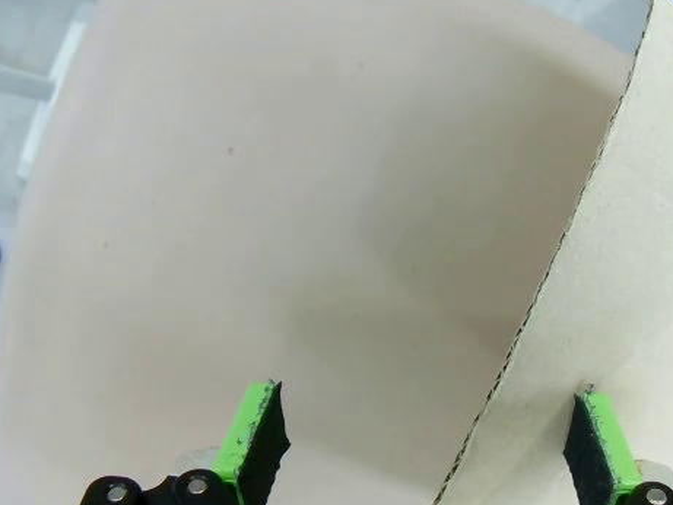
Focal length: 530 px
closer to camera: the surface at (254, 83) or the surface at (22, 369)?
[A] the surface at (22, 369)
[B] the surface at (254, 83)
[B]
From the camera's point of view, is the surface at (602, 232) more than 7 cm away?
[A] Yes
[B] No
[A]
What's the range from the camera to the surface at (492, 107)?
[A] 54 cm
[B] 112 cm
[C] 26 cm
[C]
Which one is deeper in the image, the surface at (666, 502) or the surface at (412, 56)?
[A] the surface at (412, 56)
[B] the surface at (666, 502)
[A]
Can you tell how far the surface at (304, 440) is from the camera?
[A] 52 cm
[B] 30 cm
[B]
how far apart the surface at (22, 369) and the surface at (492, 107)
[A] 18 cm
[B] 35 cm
[B]
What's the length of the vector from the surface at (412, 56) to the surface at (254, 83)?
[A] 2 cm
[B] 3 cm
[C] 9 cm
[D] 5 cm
[C]
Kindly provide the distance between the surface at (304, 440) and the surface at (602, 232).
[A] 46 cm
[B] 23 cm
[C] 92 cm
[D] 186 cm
[B]
